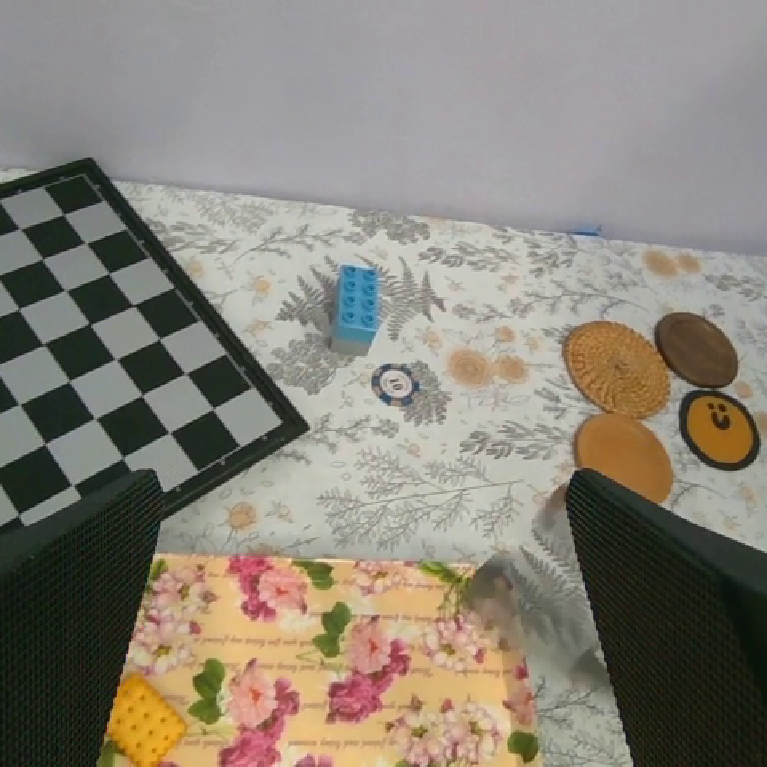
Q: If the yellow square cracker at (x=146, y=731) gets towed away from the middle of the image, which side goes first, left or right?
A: left
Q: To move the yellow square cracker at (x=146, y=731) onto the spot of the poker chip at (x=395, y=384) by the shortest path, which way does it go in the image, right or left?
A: right
